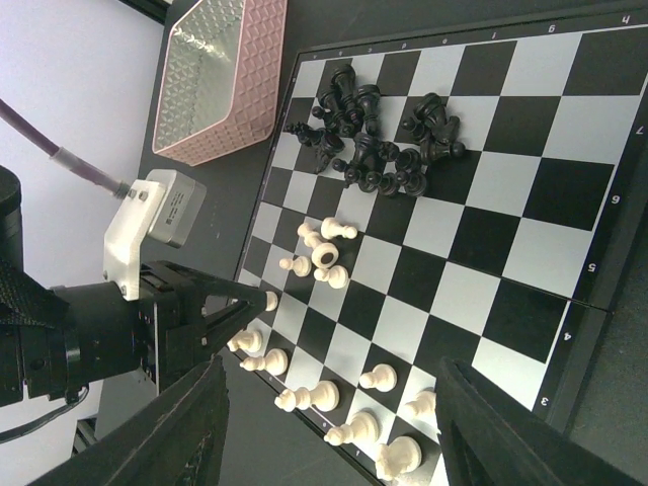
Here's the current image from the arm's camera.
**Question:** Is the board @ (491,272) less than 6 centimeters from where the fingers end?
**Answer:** no

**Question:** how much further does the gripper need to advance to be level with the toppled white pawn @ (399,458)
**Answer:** approx. 6.8 centimeters

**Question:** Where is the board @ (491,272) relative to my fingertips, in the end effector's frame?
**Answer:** right by 8.5 centimeters; down by 3.2 centimeters; forward by 10.9 centimeters

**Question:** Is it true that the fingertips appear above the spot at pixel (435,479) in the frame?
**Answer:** yes

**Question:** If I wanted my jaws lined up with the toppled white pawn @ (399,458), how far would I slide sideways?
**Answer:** right by 3.8 centimeters

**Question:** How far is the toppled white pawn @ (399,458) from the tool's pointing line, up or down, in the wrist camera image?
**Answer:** down by 12.2 centimeters

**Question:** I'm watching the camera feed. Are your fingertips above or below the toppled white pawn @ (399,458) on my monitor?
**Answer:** above

